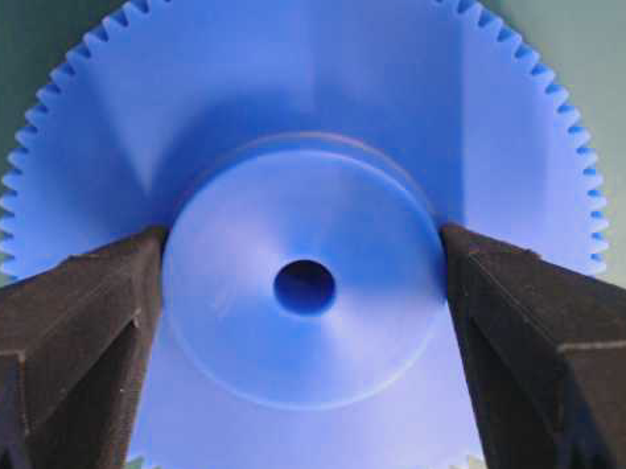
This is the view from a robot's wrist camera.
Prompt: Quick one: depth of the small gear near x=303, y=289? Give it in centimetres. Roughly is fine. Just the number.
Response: 17

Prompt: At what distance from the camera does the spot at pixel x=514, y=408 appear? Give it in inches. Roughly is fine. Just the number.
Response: 5

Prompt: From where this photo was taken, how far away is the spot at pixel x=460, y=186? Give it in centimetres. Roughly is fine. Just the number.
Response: 17

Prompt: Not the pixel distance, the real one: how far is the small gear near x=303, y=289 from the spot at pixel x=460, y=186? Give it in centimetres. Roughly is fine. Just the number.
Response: 4

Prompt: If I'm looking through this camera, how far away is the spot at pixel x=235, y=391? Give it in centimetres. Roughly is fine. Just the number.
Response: 17

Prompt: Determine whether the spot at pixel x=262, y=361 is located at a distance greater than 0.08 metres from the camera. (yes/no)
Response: Yes.

